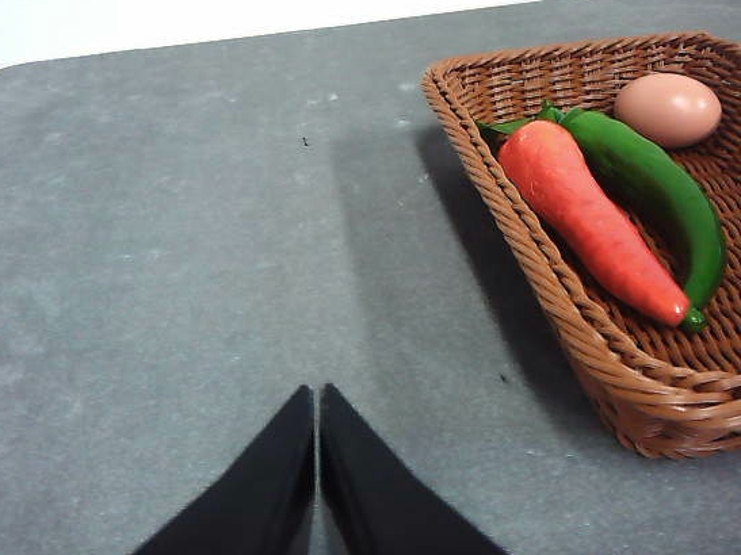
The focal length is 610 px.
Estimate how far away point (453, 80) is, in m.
0.400
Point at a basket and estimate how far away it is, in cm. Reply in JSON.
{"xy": [664, 385], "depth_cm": 17.9}
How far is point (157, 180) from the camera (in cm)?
44.7
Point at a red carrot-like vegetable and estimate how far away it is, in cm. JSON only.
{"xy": [541, 157], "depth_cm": 32.2}
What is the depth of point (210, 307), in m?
0.326
